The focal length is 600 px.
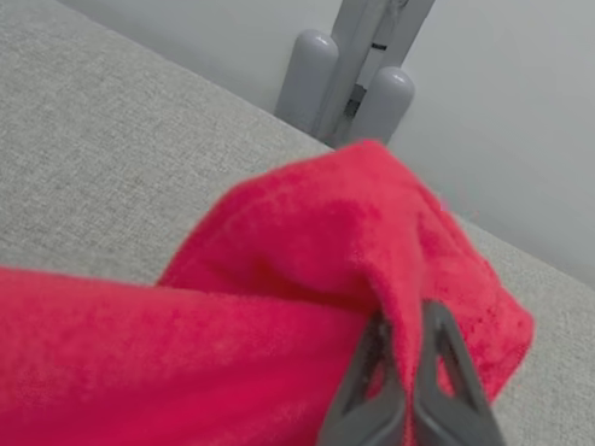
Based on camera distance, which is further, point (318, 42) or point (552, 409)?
point (318, 42)

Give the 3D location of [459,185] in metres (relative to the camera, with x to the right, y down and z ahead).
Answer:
(0.162, -0.039, 0.588)

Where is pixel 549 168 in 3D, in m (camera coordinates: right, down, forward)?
(0.233, -0.052, 0.530)

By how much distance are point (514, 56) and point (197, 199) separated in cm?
34.5

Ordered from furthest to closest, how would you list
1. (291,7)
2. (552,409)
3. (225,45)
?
(225,45) → (291,7) → (552,409)

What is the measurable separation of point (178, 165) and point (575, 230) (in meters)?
0.454

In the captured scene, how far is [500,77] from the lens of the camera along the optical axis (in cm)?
49.4

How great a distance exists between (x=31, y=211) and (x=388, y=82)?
0.386 m

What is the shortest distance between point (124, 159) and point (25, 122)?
0.036 metres

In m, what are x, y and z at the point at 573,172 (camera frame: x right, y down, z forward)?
(0.253, -0.048, 0.521)

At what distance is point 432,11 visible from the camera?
0.483 metres

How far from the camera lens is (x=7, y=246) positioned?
20.2 centimetres

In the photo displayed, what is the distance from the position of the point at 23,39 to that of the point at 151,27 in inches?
13.73

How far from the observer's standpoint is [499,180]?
0.565 m

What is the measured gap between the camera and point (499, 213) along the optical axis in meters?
0.588

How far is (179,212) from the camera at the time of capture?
23.1cm

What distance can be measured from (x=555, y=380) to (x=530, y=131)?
33.2 cm

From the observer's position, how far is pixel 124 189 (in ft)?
0.757

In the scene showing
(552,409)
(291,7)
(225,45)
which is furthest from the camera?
(225,45)

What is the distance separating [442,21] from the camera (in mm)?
485

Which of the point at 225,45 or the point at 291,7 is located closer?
the point at 291,7

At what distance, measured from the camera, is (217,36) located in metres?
0.577
